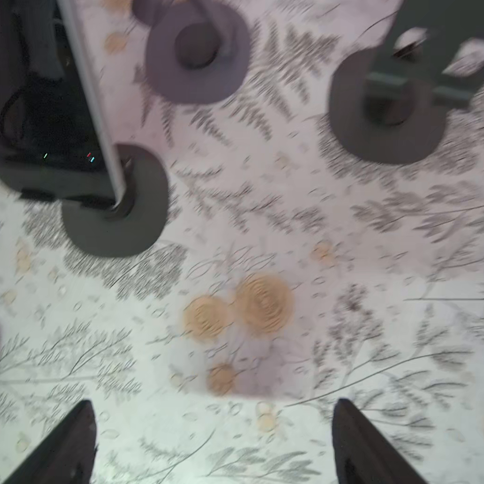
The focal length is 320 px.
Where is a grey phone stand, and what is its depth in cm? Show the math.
Pixel: (199, 38)
Edges: (147, 40), (244, 20)
Apparent span = √((244 − 147)² + (40 − 20)²) = 99 px
Actual span ≈ 7.7 cm
Distance = focal length × actual span / apparent span = 320 × 7.7 / 99 = 24.9 cm
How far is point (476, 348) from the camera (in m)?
0.199
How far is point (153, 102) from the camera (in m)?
0.244
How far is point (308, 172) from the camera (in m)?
0.225
